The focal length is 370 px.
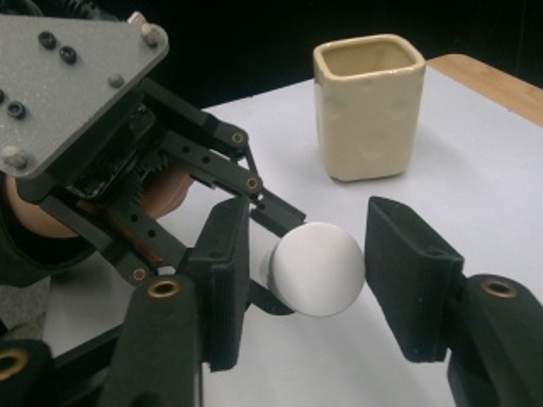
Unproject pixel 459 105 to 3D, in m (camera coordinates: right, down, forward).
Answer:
(0.221, -0.115, 0.435)

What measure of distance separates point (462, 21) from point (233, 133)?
1.347 meters

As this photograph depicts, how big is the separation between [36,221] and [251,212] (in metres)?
0.131

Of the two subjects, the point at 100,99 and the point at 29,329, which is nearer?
the point at 100,99

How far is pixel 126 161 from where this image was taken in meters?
0.153

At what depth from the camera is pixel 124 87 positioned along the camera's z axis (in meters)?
0.109

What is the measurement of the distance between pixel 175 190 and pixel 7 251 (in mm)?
104

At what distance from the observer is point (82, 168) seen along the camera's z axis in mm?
137

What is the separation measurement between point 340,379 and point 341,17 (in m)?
1.044

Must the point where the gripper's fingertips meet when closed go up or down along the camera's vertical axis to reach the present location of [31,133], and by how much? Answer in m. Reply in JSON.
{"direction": "up", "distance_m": 0.028}

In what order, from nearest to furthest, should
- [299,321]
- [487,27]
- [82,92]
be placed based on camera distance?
[82,92] < [299,321] < [487,27]

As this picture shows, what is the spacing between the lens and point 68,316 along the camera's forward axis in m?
0.274

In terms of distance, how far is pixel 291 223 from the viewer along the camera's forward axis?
170mm

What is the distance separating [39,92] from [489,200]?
0.334m

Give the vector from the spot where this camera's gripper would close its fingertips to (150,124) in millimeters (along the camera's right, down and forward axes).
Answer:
(-60, -42, 45)

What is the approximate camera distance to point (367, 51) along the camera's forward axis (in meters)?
0.339

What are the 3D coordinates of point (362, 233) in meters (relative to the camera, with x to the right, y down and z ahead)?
(0.076, 0.025, 0.308)

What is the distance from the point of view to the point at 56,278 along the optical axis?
30.3cm

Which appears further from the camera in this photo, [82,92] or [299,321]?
[299,321]

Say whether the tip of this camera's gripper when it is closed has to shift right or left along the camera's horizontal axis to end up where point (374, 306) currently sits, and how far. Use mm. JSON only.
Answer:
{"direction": "right", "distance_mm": 64}

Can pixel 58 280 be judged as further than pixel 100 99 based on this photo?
Yes

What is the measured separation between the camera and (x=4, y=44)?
0.102m

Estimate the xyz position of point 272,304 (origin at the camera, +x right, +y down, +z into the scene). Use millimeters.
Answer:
(0, 45, 162)

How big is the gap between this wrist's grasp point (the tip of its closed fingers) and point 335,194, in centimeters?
23.9

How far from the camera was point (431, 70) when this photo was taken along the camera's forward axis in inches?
20.07

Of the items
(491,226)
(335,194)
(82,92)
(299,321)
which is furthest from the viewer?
(335,194)

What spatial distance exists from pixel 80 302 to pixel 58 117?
223 millimetres
